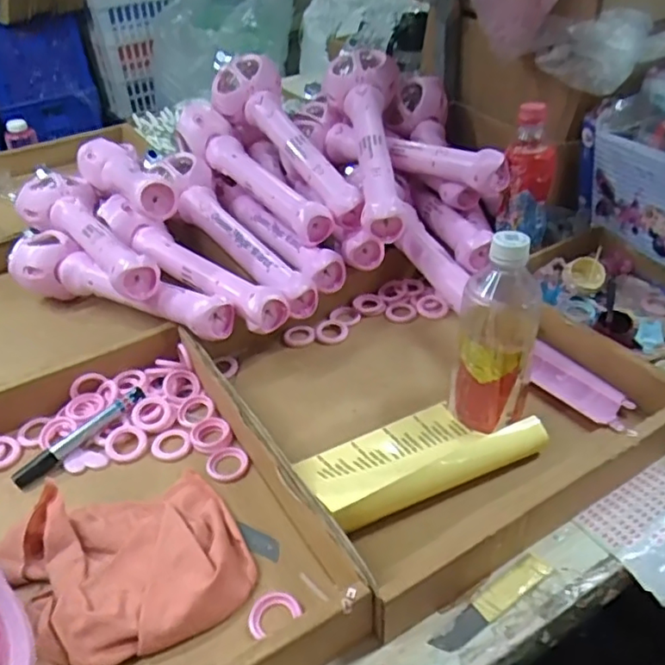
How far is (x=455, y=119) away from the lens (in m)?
0.886

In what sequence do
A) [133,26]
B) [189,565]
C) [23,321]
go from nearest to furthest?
[189,565]
[23,321]
[133,26]

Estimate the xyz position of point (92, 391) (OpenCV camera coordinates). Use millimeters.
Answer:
(-244, 60, 615)

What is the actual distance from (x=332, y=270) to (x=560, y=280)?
28.1 centimetres

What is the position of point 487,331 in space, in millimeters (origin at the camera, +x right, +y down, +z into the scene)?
(145, -1, 569)

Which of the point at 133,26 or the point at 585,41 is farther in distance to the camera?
the point at 133,26

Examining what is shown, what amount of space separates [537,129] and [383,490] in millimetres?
451

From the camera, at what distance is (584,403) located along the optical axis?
57.8 centimetres

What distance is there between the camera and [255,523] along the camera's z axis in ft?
1.641

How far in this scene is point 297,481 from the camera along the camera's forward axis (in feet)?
1.543

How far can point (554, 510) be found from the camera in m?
0.466

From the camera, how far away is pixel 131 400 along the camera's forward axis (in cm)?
59.1

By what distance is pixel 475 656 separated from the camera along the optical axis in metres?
0.411

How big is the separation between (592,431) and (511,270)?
0.594 feet

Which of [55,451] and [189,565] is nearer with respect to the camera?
[189,565]

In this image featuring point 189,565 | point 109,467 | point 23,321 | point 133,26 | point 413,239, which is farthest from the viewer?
point 133,26

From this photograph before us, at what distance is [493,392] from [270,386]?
0.227m

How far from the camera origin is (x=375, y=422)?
1.918ft

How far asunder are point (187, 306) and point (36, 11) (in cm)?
174.2

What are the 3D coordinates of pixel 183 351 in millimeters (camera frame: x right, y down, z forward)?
(-156, 19, 632)

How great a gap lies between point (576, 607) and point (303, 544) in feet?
0.677

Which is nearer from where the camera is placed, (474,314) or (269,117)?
(474,314)

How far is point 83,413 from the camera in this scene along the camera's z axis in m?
0.608
